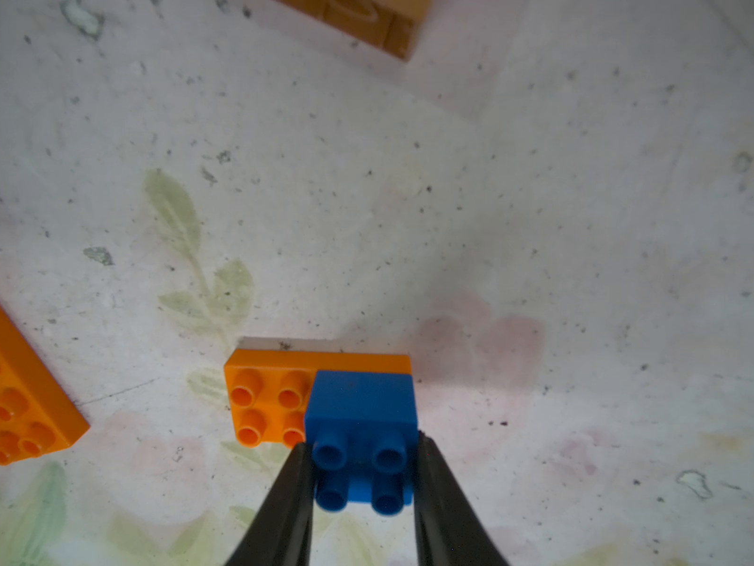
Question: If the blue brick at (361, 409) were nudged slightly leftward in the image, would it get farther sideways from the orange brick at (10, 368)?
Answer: no

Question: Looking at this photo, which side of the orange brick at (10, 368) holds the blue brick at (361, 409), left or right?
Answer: right

